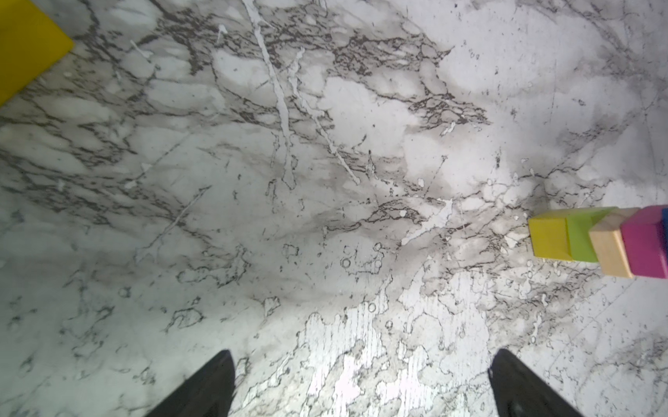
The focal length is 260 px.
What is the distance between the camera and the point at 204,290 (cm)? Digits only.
13.8
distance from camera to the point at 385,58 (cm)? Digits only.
17.0
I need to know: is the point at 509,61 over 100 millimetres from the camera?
yep
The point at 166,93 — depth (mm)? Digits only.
140
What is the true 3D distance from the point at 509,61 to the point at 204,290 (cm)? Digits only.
25.8
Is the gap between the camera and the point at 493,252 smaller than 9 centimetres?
nope
